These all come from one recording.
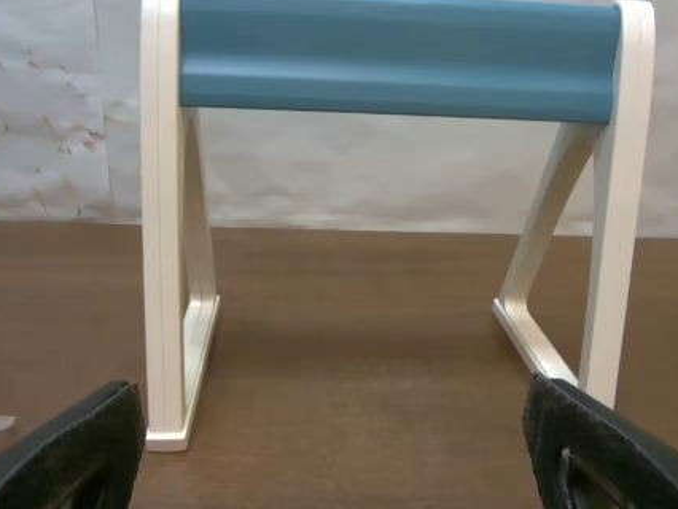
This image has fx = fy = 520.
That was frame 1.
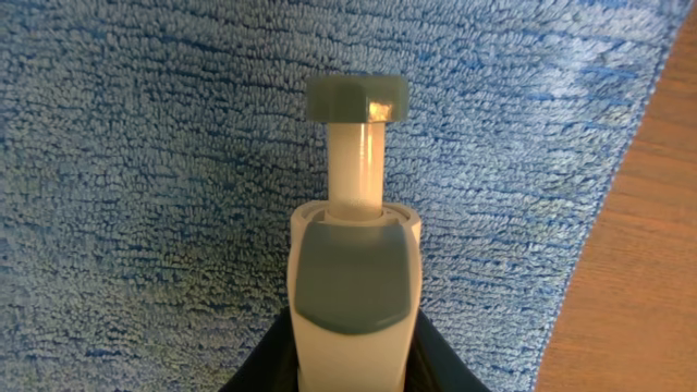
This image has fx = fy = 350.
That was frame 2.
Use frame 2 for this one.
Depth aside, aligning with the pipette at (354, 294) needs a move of 0.4 cm right and 3.0 cm up.
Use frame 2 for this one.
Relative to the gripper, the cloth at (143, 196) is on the left.
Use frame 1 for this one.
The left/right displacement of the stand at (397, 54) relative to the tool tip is 3.1 cm right.
